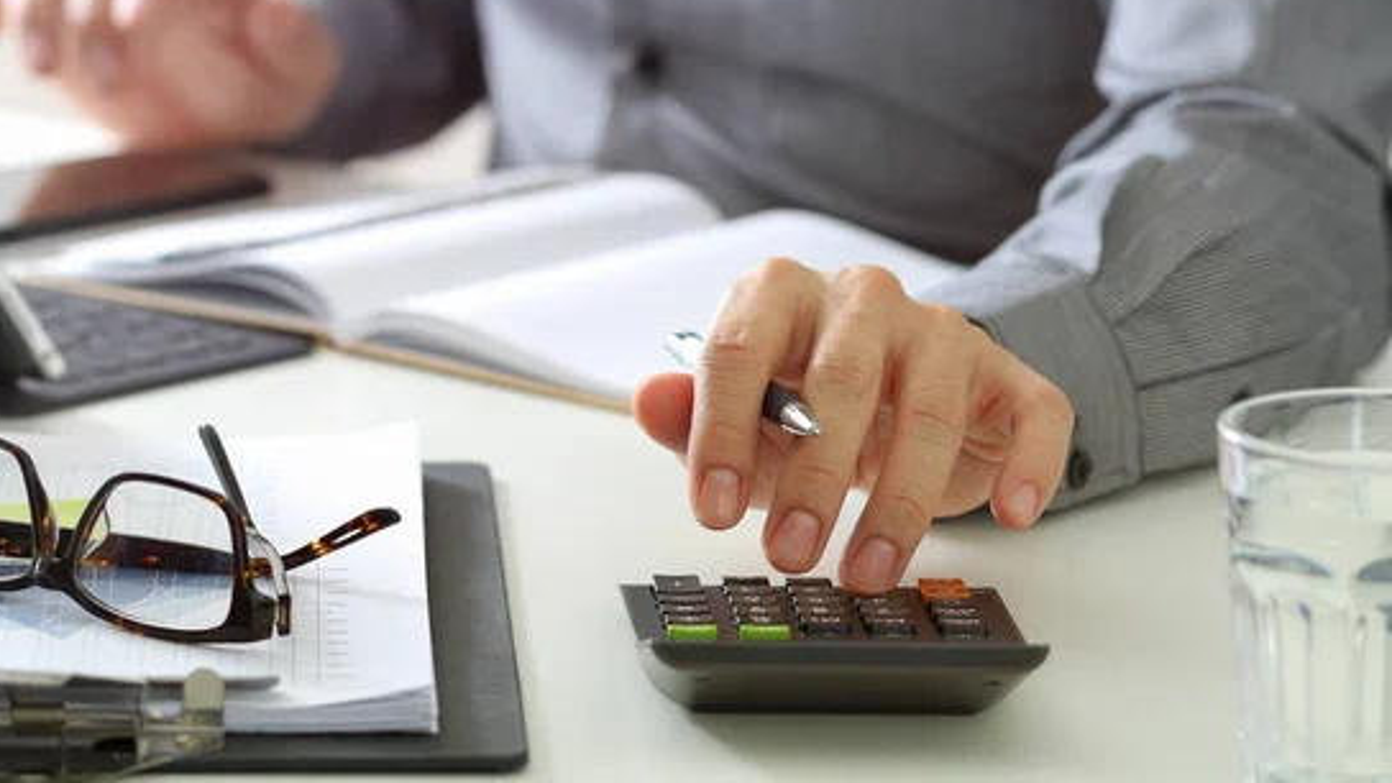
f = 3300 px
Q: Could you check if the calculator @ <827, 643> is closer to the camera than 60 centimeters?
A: no
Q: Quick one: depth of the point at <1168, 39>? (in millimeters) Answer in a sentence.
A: In camera coordinates, the point at <1168, 39> has a depth of 1290 millimeters.
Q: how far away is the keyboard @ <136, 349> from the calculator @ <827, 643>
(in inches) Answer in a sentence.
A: Between the calculator @ <827, 643> and the keyboard @ <136, 349>, the distance is 16.1 inches.
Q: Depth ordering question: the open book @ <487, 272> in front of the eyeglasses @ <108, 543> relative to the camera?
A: no
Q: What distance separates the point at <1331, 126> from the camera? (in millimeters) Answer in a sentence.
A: The point at <1331, 126> appears at a camera distance of 1241 millimeters.
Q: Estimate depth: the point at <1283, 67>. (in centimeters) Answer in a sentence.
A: From the lens, the point at <1283, 67> is about 125.3 centimeters away.
